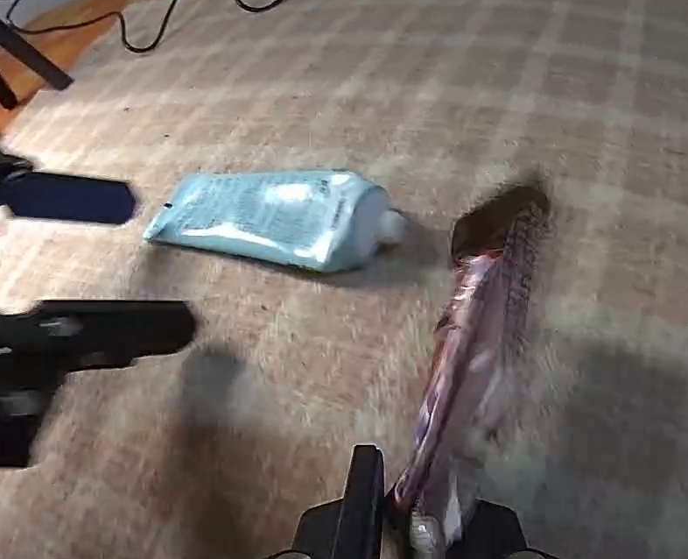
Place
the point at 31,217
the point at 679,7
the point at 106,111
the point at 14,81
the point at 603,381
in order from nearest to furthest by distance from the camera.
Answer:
the point at 603,381 < the point at 31,217 < the point at 679,7 < the point at 106,111 < the point at 14,81

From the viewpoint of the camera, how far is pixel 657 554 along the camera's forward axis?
96 millimetres

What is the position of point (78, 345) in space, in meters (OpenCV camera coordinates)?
(-0.068, 0.015, 0.126)

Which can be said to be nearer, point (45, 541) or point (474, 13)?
point (45, 541)

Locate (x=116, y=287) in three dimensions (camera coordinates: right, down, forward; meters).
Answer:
(-0.090, 0.002, 0.199)

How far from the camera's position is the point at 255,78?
268mm

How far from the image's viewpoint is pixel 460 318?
4.00 inches

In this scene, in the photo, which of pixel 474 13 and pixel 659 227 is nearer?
pixel 659 227

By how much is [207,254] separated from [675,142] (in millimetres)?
179

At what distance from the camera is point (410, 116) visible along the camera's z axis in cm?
21.2

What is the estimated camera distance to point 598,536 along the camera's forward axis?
10.4 cm

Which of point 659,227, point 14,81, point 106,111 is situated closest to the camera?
point 659,227

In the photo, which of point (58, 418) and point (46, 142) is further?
point (46, 142)

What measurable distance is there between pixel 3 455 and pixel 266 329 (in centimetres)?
8.8

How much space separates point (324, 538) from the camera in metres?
0.09

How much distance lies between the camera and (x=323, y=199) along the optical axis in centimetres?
17.2

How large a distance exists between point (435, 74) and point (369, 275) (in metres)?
0.11

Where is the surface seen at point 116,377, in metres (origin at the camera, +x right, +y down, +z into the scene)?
(-0.079, 0.032, 0.172)

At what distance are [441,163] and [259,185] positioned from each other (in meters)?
0.07

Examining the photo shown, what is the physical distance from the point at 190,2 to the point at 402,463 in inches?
15.97

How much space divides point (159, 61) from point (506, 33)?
0.730ft

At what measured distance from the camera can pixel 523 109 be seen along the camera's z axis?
19.9 centimetres

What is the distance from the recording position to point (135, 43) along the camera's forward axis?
371 mm
